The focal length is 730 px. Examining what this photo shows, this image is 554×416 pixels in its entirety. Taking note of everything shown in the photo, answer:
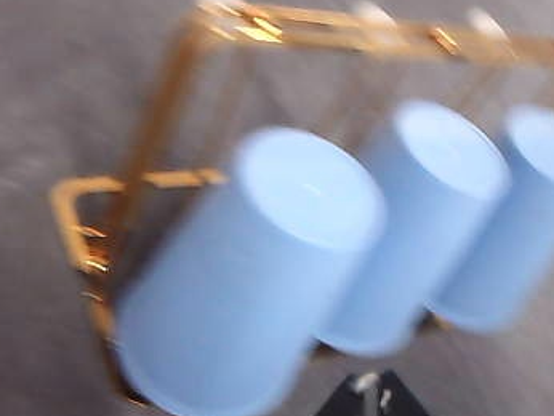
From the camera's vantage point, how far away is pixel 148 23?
513mm

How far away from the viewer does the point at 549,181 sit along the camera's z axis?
329 mm

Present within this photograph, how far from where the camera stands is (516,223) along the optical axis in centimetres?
34.3

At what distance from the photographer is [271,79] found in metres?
0.530

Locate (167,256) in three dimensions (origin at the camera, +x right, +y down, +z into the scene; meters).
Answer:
(-0.043, 0.019, 0.293)

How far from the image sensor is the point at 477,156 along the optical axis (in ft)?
1.040

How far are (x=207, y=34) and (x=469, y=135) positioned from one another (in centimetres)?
13.2

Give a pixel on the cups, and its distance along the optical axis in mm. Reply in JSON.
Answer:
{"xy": [248, 279], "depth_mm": 258}

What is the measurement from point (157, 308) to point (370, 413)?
0.139m

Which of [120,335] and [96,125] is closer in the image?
[120,335]

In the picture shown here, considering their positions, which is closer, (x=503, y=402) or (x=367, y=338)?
(x=367, y=338)

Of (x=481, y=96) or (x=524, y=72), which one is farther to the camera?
(x=524, y=72)

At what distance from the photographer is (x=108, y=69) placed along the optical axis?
0.472 meters

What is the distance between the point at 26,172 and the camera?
15.91 inches

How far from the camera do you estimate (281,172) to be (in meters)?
0.259

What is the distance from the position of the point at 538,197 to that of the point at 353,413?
0.848ft

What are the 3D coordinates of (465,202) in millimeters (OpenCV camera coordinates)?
(79, -2, 299)

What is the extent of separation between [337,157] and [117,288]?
0.158 m
